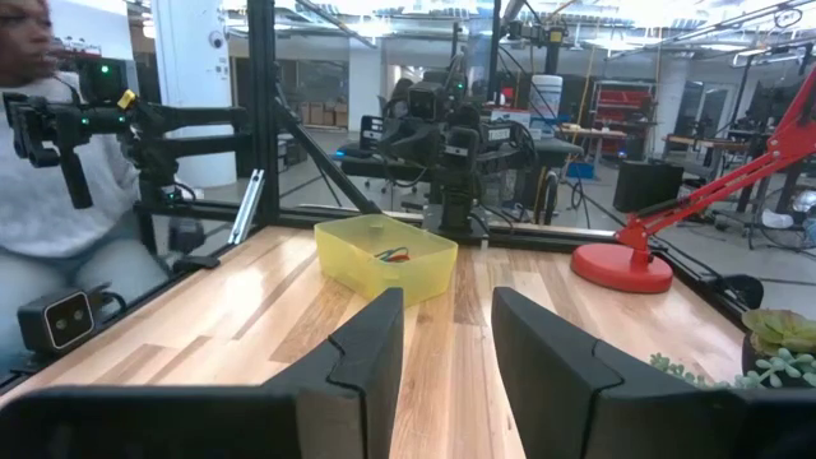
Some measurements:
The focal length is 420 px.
**Question:** the yellow translucent bin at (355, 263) less than 24 inches from the end effector fingertips
**Answer:** Yes

